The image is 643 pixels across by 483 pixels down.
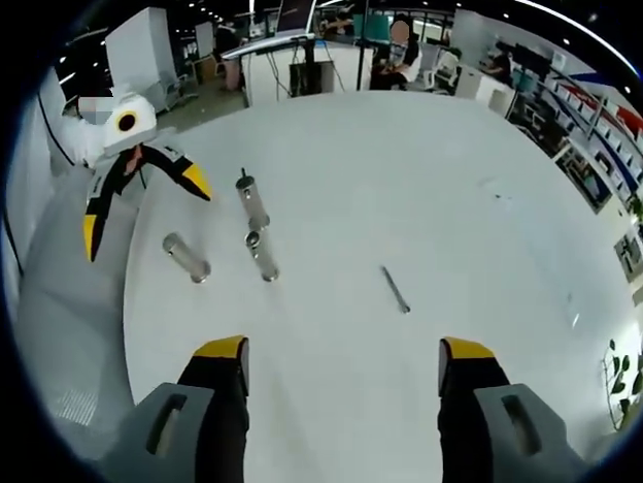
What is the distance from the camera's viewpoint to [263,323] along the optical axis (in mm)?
184

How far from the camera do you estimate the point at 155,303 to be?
0.190 meters

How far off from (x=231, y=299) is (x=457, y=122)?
0.627 metres

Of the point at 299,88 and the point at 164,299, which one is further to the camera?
the point at 299,88

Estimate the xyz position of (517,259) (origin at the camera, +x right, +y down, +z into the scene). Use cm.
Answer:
(26.5, 2.4, 20.7)

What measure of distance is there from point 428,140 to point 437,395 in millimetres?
414

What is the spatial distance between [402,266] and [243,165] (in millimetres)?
272

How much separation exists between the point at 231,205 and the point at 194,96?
418.3 cm

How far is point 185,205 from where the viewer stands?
274 mm

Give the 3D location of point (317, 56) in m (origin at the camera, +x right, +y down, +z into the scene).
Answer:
(-0.058, -1.598, 1.391)

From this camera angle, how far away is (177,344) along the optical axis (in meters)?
0.168

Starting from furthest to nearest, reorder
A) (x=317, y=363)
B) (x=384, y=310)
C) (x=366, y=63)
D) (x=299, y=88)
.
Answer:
(x=299, y=88)
(x=366, y=63)
(x=384, y=310)
(x=317, y=363)

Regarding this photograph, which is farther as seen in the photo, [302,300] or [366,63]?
[366,63]

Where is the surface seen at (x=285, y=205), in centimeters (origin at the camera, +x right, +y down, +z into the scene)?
(-4.3, -4.3, 26.3)

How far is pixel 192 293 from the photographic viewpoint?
19.9 centimetres

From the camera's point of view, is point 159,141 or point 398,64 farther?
point 398,64

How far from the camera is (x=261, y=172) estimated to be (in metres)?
0.303

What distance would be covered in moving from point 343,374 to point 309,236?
0.466 ft

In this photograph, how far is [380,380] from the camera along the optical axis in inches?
5.97

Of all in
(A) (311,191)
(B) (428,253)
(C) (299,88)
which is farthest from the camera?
(C) (299,88)

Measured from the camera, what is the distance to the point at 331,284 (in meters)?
0.204

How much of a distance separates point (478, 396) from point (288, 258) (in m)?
0.201

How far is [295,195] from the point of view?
0.893ft
